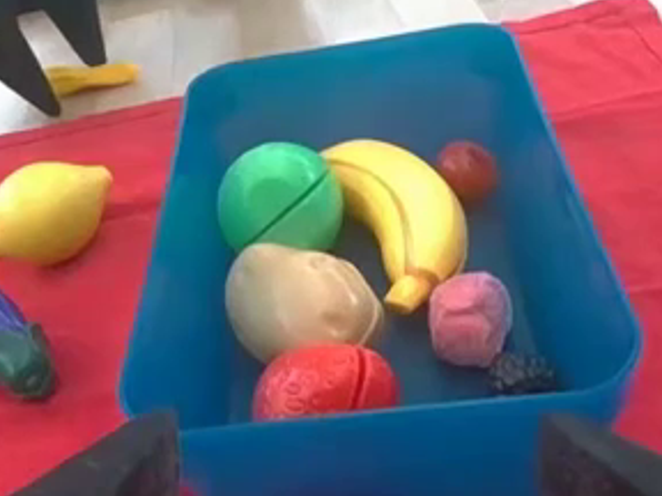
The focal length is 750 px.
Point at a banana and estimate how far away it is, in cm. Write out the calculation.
Position in the image: (403, 203)
Endpoints: (371, 229), (454, 194)
Size in the image = sqrt((454 - 371)^2 + (229 - 194)^2) = 90 px
True size ≈ 3.3 cm
Distance = focal length * true size / size in the image = 750 * 3.3 / 90 = 27.5 cm
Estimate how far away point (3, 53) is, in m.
0.41
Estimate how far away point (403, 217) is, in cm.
27.3
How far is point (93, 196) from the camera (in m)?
0.33
